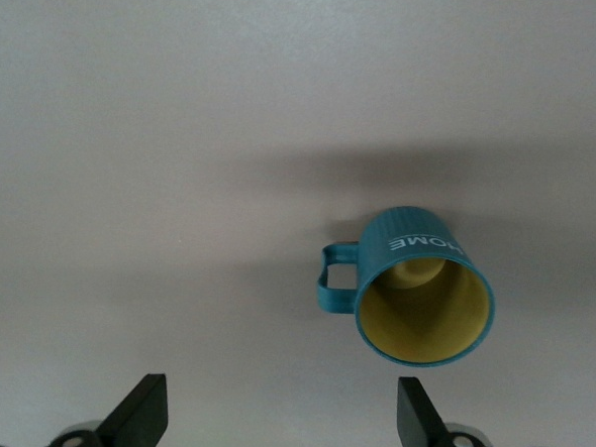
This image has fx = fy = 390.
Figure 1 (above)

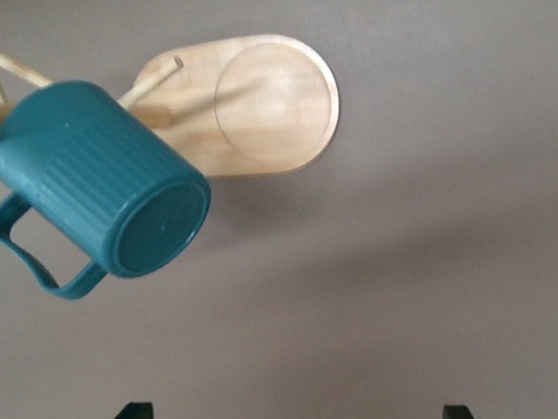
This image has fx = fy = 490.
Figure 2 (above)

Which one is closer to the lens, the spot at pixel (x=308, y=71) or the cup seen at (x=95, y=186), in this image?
the cup seen at (x=95, y=186)
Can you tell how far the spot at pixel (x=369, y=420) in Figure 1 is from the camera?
15 in
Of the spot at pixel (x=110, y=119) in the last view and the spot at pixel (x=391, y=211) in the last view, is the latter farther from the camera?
yep
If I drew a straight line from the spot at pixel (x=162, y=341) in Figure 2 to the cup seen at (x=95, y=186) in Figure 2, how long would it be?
14 in
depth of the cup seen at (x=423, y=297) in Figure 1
12 in
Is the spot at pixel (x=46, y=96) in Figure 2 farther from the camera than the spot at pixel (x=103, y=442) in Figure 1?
yep
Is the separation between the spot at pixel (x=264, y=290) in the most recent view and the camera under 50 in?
yep
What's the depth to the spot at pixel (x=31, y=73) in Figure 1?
12 in
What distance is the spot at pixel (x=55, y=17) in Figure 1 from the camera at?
11 in
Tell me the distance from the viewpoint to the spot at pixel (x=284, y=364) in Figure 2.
22 in
